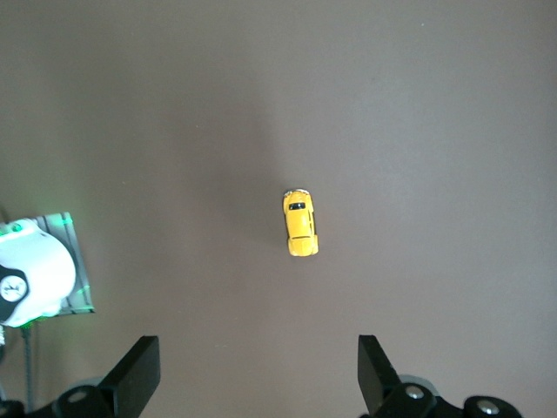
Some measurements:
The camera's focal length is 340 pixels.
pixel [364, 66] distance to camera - 19.5 inches
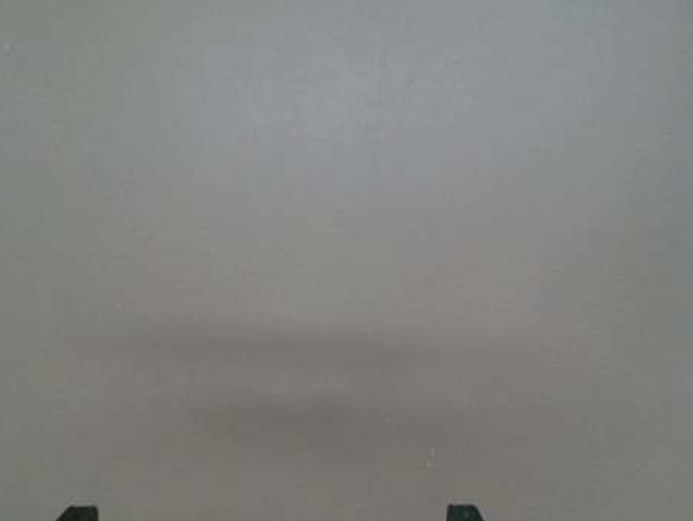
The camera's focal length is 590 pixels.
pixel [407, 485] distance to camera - 25.7 inches
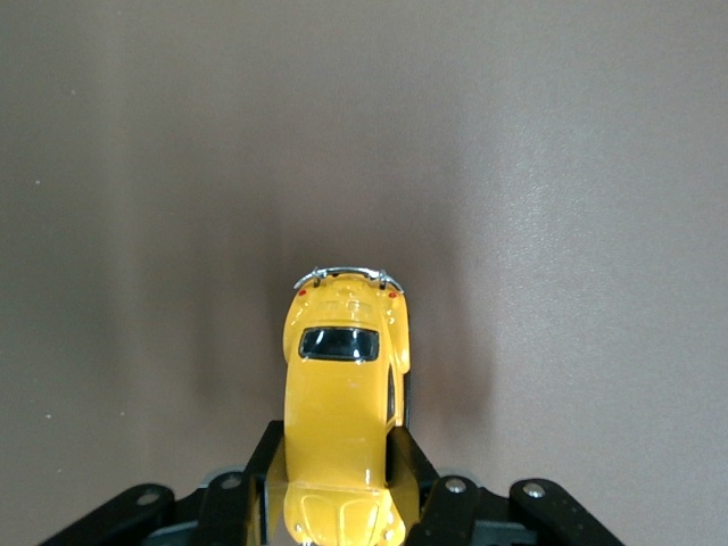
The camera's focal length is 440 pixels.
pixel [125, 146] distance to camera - 6.9 inches
